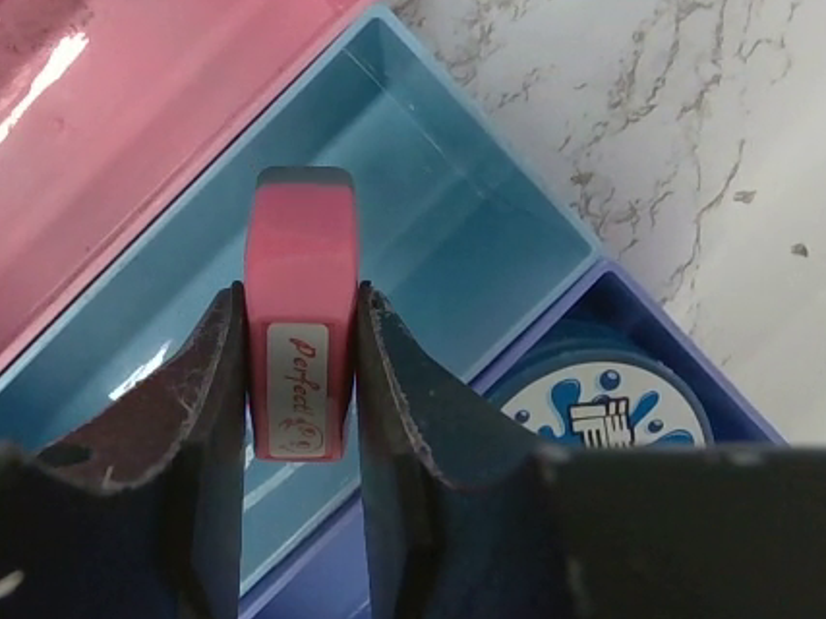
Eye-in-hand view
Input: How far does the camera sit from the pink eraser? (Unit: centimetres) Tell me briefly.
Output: It's roughly 12.7 cm from the lens.
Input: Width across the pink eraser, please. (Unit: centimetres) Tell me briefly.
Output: Maybe 1.8 cm.
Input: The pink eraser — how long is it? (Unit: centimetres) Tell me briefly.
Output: I make the pink eraser about 5.2 cm.
